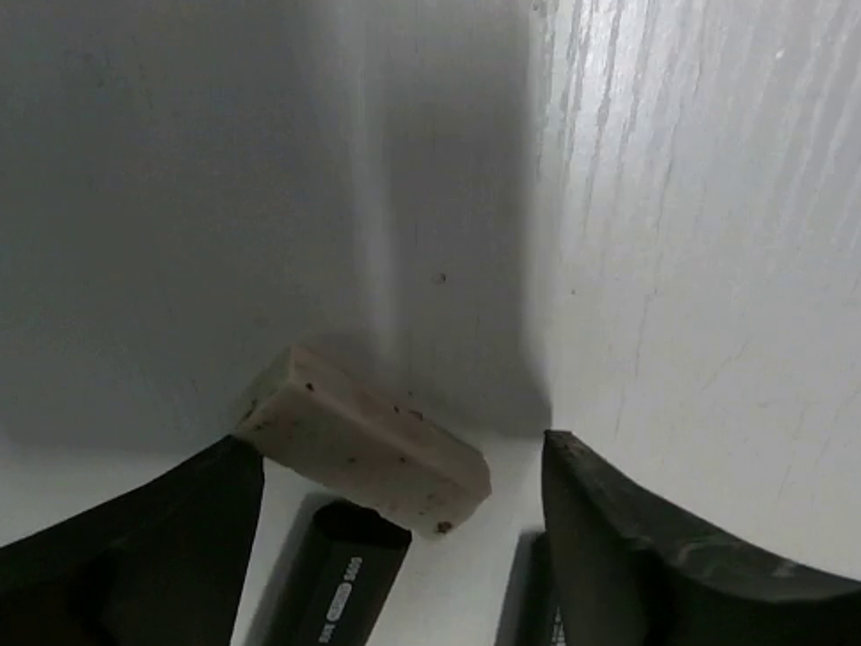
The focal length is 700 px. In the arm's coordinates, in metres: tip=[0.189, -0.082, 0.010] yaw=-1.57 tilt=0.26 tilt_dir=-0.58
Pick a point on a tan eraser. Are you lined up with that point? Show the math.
Tan eraser: at (375, 451)
Where the gripper would land: (398, 443)
Gap right in the image: about -0.005 m
Gap up in the image: about 0.007 m
Image right, in the arm's axes = (cos(yaw), sin(yaw)) = (cos(-1.57), sin(-1.57)) = (0.001, -1.000)
Image up, in the arm's axes = (-sin(yaw), cos(yaw)) = (1.000, 0.001)
Move = gap right * image right + gap up * image up = -0.005 * (0.001, -1.000) + 0.007 * (1.000, 0.001) = (0.007, 0.005) m
Target = tip + move = (0.189, -0.082) + (0.007, 0.005) = (0.196, -0.077) m
Distance to move = sqrt(0.007^2 + 0.005^2) = 0.009 m
Lined up (within 0.02 m)? 0.009 < 0.02, so yes
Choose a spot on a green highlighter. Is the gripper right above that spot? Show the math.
Green highlighter: at (352, 552)
Where the gripper would land: (398, 443)
Gap right in the image: about -0.012 m
Gap up in the image: about -0.026 m
Image right, in the arm's axes = (cos(yaw), sin(yaw)) = (cos(-1.57), sin(-1.57)) = (0.001, -1.000)
Image up, in the arm's axes = (-sin(yaw), cos(yaw)) = (1.000, 0.001)
Move = gap right * image right + gap up * image up = -0.012 * (0.001, -1.000) + (-0.026) * (1.000, 0.001) = (-0.026, 0.012) m
Target = tip + move = (0.189, -0.082) + (-0.026, 0.012) = (0.163, -0.070) m
Distance to move = sqrt((-0.026)^2 + 0.012^2) = 0.029 m
Lined up (within 0.02 m)? 0.029 >= 0.02, so no
